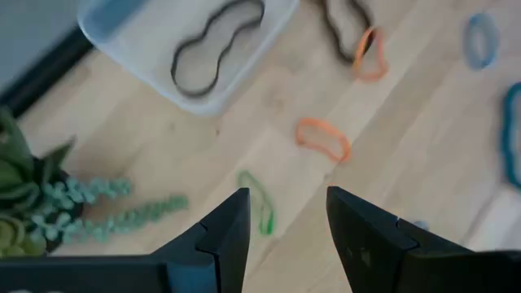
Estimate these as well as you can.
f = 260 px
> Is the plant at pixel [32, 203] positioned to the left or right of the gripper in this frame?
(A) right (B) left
B
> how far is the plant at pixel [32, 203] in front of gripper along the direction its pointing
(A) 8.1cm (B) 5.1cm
A
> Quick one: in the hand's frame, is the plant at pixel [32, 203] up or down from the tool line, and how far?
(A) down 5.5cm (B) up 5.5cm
A
